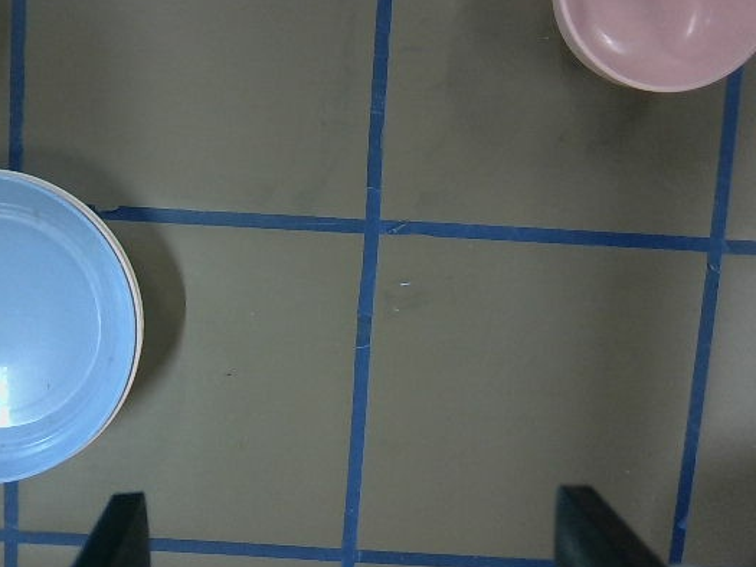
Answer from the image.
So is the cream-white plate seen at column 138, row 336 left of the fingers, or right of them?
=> Left!
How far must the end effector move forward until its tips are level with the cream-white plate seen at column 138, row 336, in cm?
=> Still 28.0 cm.
